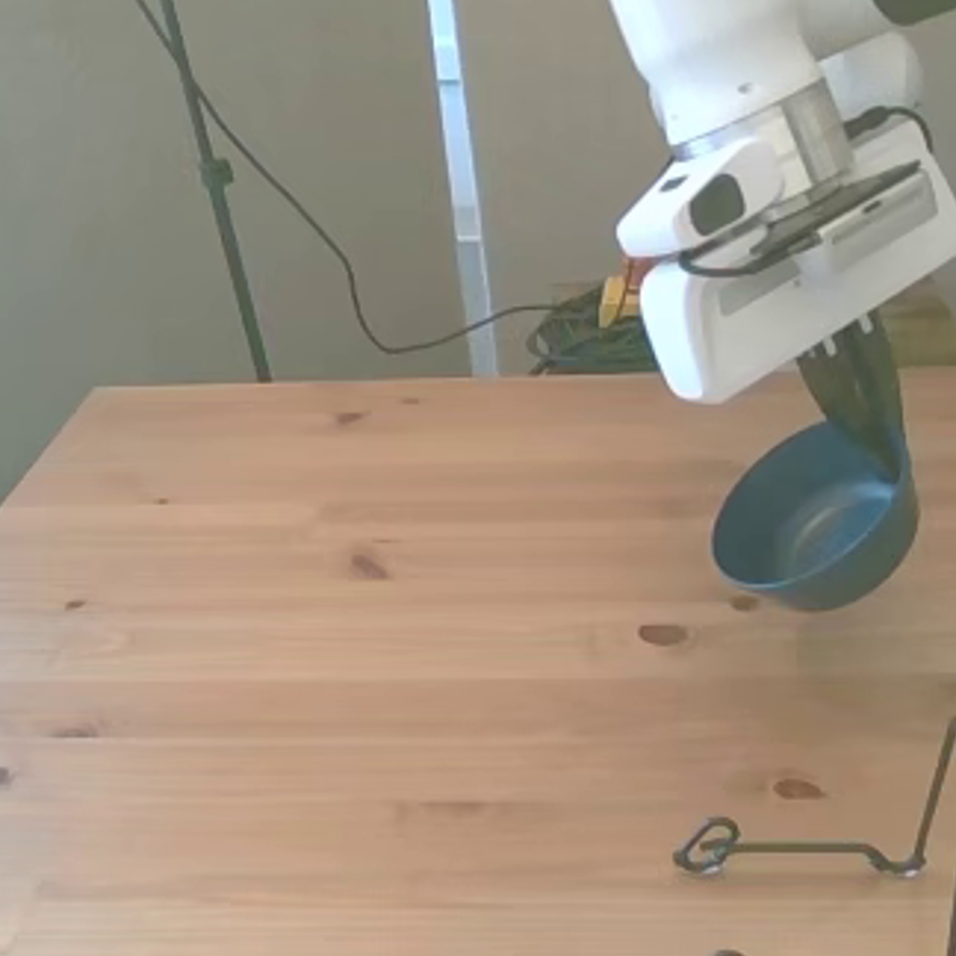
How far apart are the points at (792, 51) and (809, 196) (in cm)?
7.1
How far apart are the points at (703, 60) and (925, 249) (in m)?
0.17
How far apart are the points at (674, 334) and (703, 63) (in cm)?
13.3
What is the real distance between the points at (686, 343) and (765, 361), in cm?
5.0
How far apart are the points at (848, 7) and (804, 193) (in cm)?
10.3
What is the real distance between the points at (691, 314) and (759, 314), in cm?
4.4
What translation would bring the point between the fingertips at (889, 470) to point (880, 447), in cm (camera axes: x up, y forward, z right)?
1.3, -1.7, -0.9
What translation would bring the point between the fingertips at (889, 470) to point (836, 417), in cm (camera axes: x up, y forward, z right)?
3.0, -1.1, -3.3
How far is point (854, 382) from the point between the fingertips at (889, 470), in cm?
6.2
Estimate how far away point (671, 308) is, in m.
0.58
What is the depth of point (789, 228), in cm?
59.7
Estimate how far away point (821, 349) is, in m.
0.63
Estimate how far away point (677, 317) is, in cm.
57.7
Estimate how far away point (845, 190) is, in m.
0.62
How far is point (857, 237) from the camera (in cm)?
62.5
